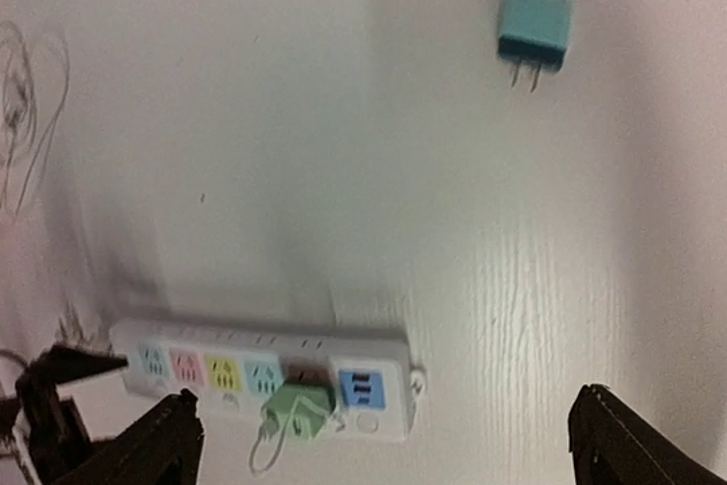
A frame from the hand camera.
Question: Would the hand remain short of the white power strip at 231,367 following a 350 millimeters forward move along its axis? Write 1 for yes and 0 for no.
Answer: 0

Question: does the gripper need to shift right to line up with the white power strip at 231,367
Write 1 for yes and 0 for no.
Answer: 0

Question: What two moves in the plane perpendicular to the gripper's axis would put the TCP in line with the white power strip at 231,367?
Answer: left 124 millimeters; down 199 millimeters

